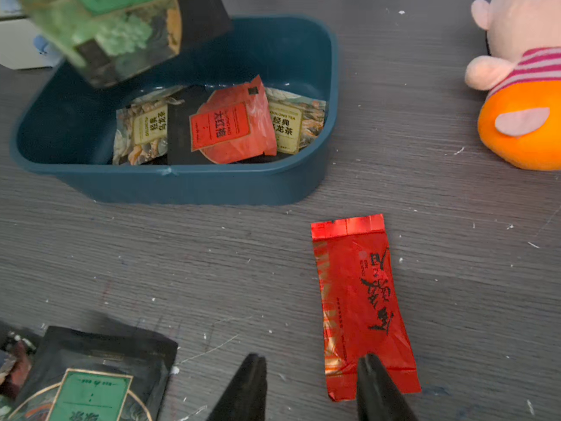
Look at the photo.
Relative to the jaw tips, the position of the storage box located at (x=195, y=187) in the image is higher.
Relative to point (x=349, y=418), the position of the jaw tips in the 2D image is higher.
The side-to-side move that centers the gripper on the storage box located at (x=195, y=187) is 8.8 centimeters left.
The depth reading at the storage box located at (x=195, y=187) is 20.5 centimeters.
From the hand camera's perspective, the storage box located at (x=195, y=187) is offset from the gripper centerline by 0.5 centimeters up.
